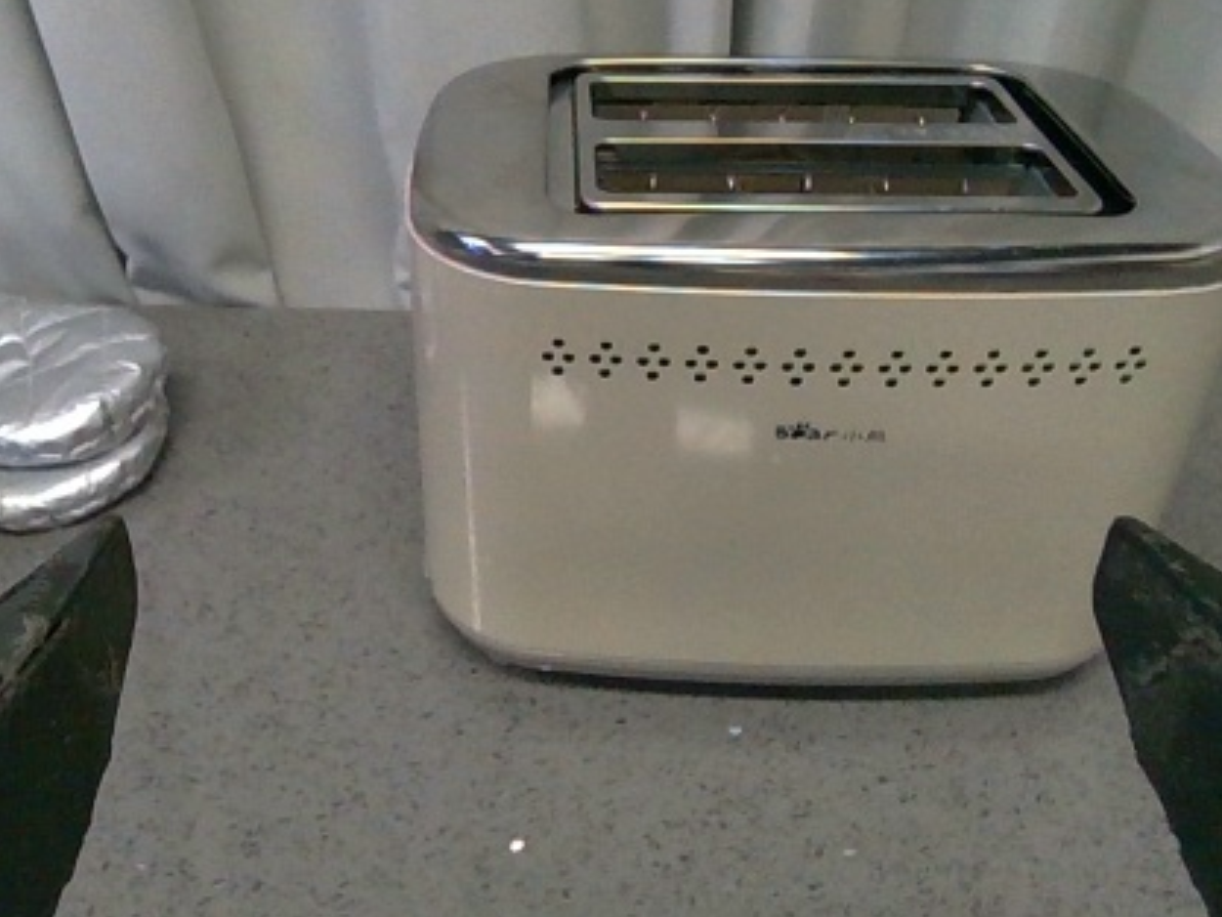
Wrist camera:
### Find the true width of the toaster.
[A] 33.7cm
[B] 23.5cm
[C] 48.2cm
B

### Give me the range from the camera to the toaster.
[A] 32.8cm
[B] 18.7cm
A

